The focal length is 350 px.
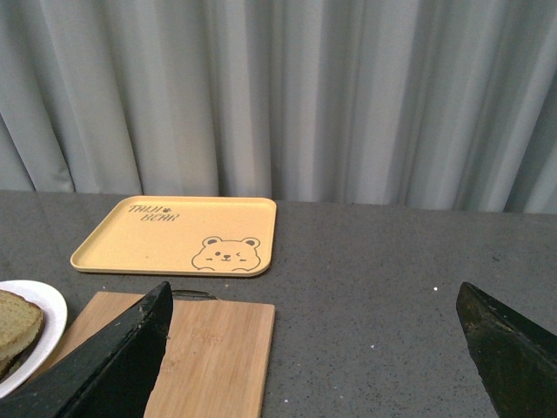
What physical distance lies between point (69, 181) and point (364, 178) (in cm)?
63.4

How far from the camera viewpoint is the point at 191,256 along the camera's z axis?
55.8 centimetres

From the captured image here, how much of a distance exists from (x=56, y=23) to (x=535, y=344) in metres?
0.717

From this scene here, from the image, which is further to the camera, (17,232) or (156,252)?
(17,232)

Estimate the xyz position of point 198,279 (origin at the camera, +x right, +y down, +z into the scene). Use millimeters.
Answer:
(-118, 98, 512)

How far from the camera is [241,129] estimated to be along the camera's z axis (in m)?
0.656

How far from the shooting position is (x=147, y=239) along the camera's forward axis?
23.75 inches

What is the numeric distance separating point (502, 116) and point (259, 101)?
442 millimetres

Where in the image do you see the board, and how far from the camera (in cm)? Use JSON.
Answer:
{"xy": [187, 348], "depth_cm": 38.0}

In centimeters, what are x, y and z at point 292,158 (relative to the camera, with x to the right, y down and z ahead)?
(2.8, -11.0, 70.6)

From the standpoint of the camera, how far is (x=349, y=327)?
0.431m

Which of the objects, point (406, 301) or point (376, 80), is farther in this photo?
point (376, 80)

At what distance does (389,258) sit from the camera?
0.555 m

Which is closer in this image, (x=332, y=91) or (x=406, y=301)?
(x=406, y=301)

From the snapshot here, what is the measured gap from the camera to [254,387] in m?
0.339

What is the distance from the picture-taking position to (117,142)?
0.678 meters

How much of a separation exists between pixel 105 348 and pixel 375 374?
1.203ft

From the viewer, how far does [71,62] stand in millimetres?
585
